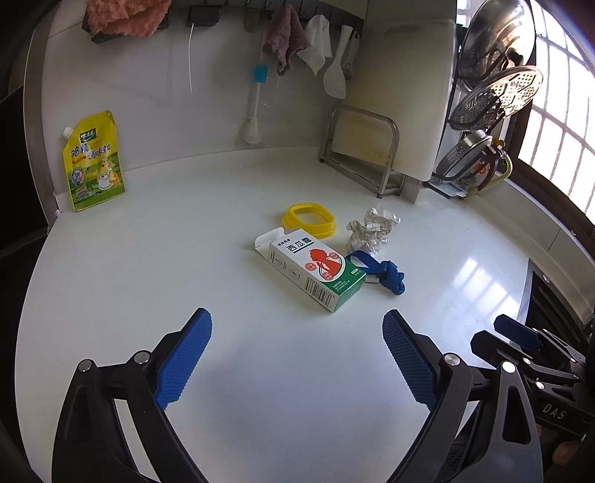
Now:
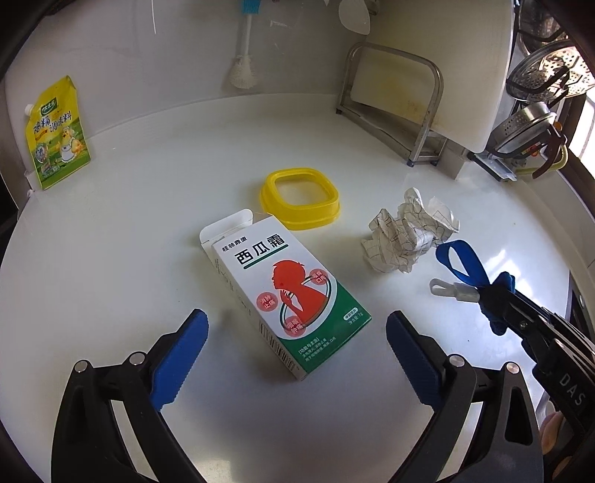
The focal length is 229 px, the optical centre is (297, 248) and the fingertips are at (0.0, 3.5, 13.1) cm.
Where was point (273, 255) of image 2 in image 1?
[307, 246]
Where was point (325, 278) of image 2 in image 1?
[338, 256]
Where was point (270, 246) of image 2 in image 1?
[304, 243]
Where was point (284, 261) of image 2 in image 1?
[314, 249]
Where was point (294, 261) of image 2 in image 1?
[319, 249]
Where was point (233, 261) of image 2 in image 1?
[286, 250]
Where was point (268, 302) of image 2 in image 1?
[311, 266]
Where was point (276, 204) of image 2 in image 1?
[298, 223]
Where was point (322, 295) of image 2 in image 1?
[338, 263]
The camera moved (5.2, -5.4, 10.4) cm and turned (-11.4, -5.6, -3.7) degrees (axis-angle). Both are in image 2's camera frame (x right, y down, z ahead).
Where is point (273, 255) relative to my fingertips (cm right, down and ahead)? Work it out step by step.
Same point in image 1: (307, 246)
Lens distortion: small
Corrected for the turn = (307, 246) rotated by (11.4, 5.6, 3.7) degrees = (332, 201)
Parallax in x = 332 - 273 = 59 px
Pixels from centre = 332 - 297 = 35 px
Depth = (focal length × move right - pixels from centre × move ahead) / parallax = (229 × 5.2 - 35 × 10.4) / 59 = (1190.8 - 364) / 59 = 826.8 / 59 = 14.0 cm
Right of the camera = (x - centre x) × depth / focal length = (273 - 297) × 14.0 / 229 = -1.5 cm
Down from the camera = (y - centre y) × depth / focal length = (255 - 248) × 14.0 / 229 = 0.4 cm
From the fingertips = (right, down, depth) - fingertips = (-1.5, 0.4, 14.0) - (0.0, 3.5, 13.1) = (-1.5, -3.1, 0.9) cm
Between the fingers? no
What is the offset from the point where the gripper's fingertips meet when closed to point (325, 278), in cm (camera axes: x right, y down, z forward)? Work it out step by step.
Same point in image 1: (338, 256)
Lens distortion: small
Corrected for the turn = (338, 256) rotated by (11.4, 5.6, 3.7) degrees = (363, 213)
Parallax in y = 213 - 278 = -65 px
Pixels from centre = 213 - 248 = -35 px
Depth = (focal length × move down - pixels from centre × move ahead) / parallax = (229 × (-5.4) - (-35) × 10.4) / (-65) = (-1236.6 - (-364)) / (-65) = -872.6 / (-65) = 13.4 cm
Right of the camera = (x - centre x) × depth / focal length = (325 - 297) × 13.4 / 229 = 1.6 cm
Down from the camera = (y - centre y) × depth / focal length = (278 - 248) × 13.4 / 229 = 1.8 cm
From the fingertips = (right, down, depth) - fingertips = (1.6, 1.8, 13.4) - (0.0, 3.5, 13.1) = (1.6, -1.7, 0.3) cm
Between the fingers? maybe
